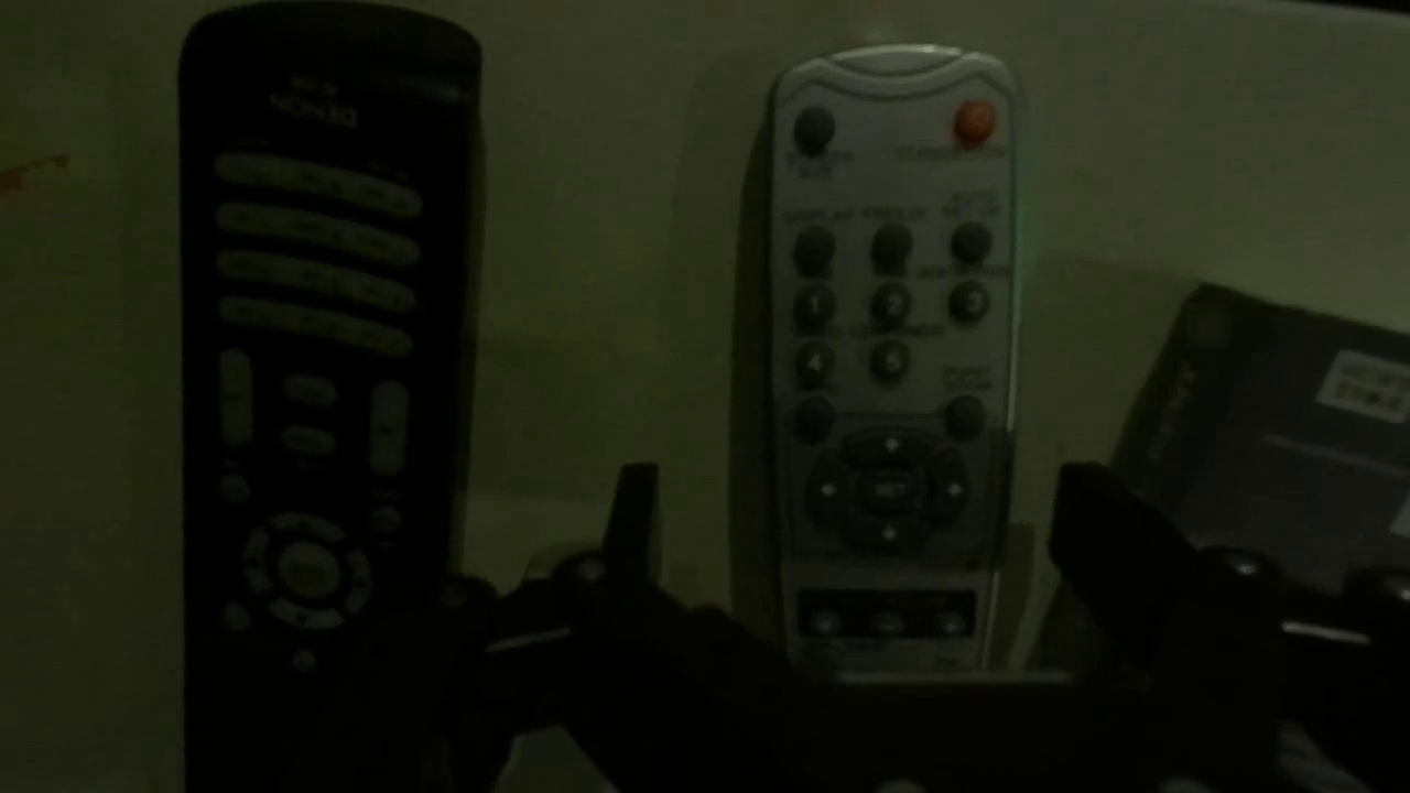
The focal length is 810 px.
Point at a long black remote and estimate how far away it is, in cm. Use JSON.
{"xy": [331, 86], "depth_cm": 12.9}
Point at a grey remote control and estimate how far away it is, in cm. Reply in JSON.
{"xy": [893, 257], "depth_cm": 13.5}
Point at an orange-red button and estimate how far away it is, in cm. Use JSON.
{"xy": [976, 111], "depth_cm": 13.1}
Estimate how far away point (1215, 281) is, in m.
0.149
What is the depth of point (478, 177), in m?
0.147
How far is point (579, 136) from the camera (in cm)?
14.5
